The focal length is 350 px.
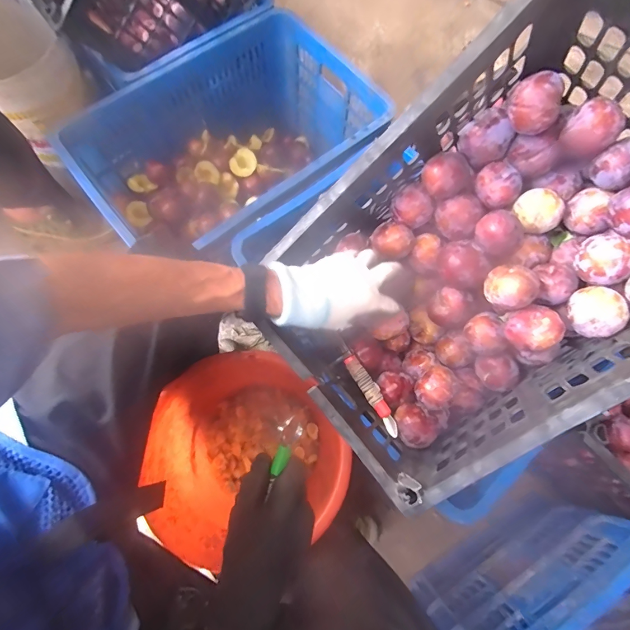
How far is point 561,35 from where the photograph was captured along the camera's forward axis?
374mm

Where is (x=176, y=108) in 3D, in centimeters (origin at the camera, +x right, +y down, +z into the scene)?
(-30.5, -45.6, 78.1)

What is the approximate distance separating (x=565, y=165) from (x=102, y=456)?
670 mm

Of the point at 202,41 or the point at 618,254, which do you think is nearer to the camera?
the point at 618,254

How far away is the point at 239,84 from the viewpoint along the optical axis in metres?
0.820

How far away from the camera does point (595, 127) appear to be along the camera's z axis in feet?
1.294

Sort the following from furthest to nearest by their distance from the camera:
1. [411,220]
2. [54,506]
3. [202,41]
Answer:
1. [202,41]
2. [411,220]
3. [54,506]

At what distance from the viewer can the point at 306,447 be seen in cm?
75.0

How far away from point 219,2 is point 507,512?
1.215 metres

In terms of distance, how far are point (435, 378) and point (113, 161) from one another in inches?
30.99

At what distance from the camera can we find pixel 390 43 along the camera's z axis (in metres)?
1.208

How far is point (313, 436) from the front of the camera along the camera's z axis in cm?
74.5

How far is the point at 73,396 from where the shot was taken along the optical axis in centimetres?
38.1

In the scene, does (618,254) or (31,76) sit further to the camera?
(31,76)

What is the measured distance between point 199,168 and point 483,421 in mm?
746

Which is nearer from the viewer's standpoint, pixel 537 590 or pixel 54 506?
pixel 54 506

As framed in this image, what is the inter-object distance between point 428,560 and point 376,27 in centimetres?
156.6

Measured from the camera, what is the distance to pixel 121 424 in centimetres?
41.6

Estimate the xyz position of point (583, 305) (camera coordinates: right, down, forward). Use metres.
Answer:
(0.313, -0.011, 0.413)

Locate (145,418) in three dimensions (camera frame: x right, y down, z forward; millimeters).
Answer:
(-206, 126, 429)

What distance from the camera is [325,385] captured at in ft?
1.493

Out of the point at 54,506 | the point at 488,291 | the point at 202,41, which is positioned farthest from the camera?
the point at 202,41

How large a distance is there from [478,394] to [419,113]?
0.375 m
